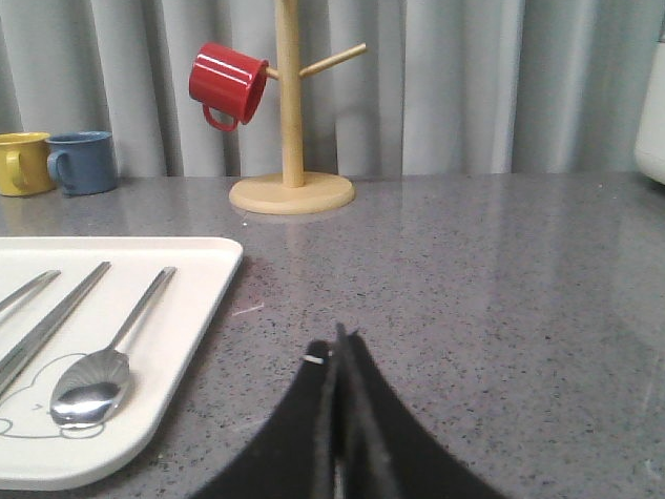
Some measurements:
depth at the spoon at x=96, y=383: 26.7 centimeters.
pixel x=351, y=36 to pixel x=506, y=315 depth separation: 29.4 centimeters.
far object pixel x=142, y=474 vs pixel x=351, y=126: Pixel x=351, y=126.
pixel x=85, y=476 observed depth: 21.0 centimeters.
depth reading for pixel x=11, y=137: 66.1 centimeters.
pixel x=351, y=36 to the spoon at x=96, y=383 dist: 52.0 centimeters.
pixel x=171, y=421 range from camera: 25.5 centimeters.
